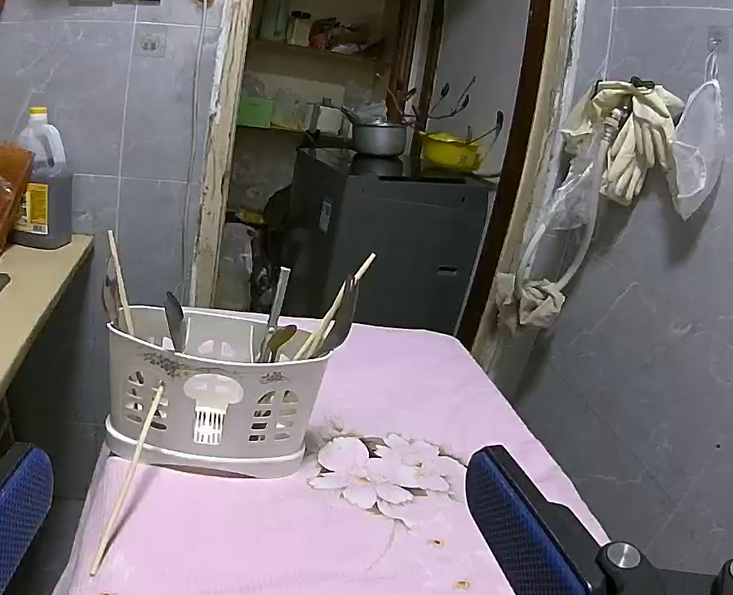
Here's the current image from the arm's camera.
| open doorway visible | yes |
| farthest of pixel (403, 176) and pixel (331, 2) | pixel (331, 2) |
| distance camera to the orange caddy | not in this picture |
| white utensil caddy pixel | (219, 389) |
